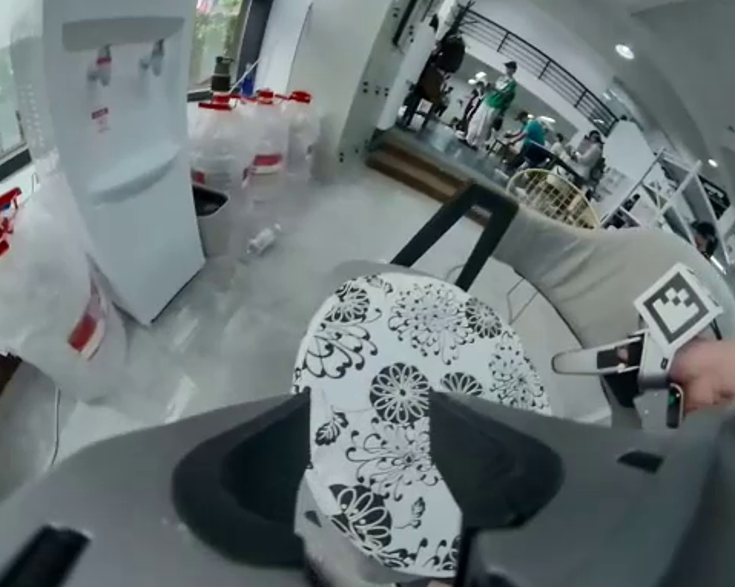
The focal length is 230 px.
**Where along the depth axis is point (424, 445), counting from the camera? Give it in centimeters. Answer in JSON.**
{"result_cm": 20.9}

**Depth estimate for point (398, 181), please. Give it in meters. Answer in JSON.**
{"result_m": 1.822}

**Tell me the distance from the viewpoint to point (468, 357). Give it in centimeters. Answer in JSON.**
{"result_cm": 30.5}

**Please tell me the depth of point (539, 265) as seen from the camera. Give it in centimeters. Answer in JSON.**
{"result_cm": 37.2}

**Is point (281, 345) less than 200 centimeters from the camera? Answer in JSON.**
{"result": true}

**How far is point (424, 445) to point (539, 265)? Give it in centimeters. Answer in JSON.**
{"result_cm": 37.3}

